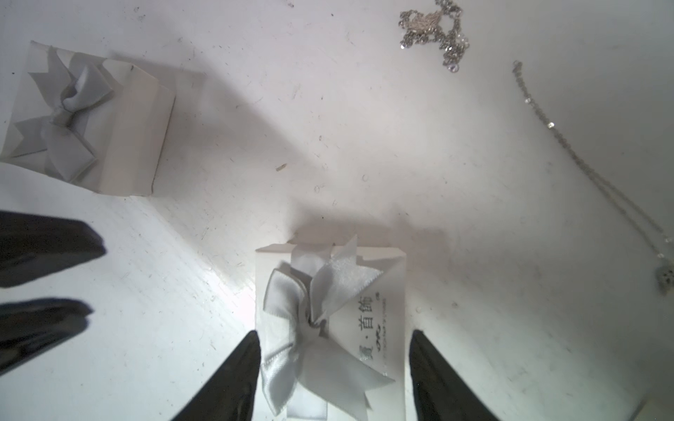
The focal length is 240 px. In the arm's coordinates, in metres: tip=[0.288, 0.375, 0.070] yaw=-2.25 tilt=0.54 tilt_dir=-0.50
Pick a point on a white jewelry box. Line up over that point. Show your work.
White jewelry box: pixel (368, 328)
Spot straight below the gripper: (340, 323)
Error right in the picture ≈ 0.013 m
Error up in the picture ≈ -0.003 m
Picture right, in the arm's axes = (cos(yaw), sin(yaw)) = (cos(-2.25), sin(-2.25)) = (-0.628, -0.778)
Picture up, in the arm's axes = (-sin(yaw), cos(yaw)) = (0.778, -0.628)
Move = error right * picture right + error up * picture up = 0.013 * (-0.628, -0.778) + (-0.003) * (0.778, -0.628) = (-0.010, -0.008) m
Goal = tip + move = (0.288, 0.375) + (-0.010, -0.008) = (0.278, 0.367) m
Length of the move = sqrt((-0.010)^2 + (-0.008)^2) = 0.013 m
Lined up to begin with (within 0.02 m)? 0.013 < 0.02, so yes
